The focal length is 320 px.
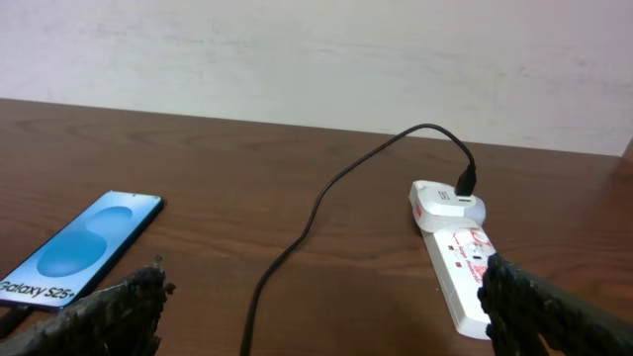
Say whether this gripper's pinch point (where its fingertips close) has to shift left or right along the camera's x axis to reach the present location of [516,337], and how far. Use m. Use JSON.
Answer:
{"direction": "right", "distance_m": 0.052}

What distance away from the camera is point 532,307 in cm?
7.3

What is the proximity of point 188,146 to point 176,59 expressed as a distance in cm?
17.6

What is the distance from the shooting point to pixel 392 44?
0.542 m

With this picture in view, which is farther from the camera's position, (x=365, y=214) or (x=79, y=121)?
(x=79, y=121)

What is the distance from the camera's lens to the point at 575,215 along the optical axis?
432mm

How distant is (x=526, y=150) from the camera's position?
0.599 meters

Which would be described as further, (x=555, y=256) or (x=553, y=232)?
(x=553, y=232)

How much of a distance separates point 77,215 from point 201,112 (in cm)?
31.5

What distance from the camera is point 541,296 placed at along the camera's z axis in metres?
0.070

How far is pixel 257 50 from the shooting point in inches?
21.90

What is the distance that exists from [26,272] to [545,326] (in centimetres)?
37.0

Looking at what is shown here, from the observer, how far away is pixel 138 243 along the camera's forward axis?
1.076ft

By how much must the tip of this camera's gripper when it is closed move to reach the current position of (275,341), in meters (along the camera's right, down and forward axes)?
(-0.030, 0.095, 0.156)

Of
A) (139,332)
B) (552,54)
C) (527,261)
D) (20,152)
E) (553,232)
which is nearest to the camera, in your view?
(139,332)

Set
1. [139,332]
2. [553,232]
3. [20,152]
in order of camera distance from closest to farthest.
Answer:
[139,332] → [553,232] → [20,152]

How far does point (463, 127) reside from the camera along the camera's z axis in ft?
2.016

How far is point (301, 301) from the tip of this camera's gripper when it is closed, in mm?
204

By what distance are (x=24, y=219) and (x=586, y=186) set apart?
76.1 cm

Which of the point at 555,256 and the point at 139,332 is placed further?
the point at 555,256

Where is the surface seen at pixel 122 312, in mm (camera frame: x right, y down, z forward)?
(-46, 33, 76)

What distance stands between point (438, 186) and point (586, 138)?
1.494 feet

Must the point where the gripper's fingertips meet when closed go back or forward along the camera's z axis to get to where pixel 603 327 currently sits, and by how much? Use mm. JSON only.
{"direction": "back", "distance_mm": 37}

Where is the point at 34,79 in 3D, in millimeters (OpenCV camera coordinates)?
(-529, -184, 601)

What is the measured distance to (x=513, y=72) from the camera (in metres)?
0.560

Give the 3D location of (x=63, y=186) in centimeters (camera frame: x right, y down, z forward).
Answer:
(-31.5, 1.2, 40.0)

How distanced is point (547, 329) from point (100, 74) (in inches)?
28.42
